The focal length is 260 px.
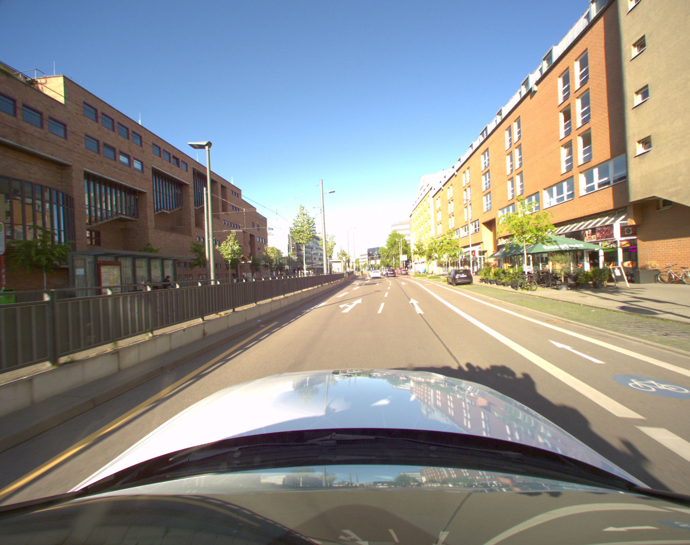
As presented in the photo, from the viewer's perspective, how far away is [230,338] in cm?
613

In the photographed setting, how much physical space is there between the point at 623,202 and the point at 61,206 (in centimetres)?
4367

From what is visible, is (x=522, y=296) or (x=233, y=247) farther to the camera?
(x=233, y=247)

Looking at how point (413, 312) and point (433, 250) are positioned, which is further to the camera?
point (433, 250)

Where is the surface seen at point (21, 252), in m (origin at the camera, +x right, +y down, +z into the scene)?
(-26.22, -1.47, 20.60)

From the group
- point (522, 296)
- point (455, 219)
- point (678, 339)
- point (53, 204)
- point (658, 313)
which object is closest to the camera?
point (678, 339)

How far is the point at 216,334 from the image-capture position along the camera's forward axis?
6.28 meters

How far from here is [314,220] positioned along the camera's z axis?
1877 centimetres

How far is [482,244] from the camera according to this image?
118 feet

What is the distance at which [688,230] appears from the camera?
13516 mm

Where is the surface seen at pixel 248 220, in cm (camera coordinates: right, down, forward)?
(-2767, -1359, 7057)

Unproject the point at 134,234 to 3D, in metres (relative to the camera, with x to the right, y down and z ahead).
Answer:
(-28.16, -4.67, 33.76)

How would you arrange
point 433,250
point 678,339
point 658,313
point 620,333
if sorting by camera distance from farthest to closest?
point 433,250 → point 658,313 → point 620,333 → point 678,339

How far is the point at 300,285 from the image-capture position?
1445 centimetres

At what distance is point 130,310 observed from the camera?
4.26m

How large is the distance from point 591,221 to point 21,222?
160 ft

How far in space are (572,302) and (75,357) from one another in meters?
14.8

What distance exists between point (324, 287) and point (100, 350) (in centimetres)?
1688

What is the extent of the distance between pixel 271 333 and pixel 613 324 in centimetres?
931

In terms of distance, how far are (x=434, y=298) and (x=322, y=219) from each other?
43.3ft

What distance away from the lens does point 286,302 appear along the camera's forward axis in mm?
11672

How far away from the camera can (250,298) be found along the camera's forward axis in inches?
334

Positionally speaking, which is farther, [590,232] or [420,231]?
[420,231]
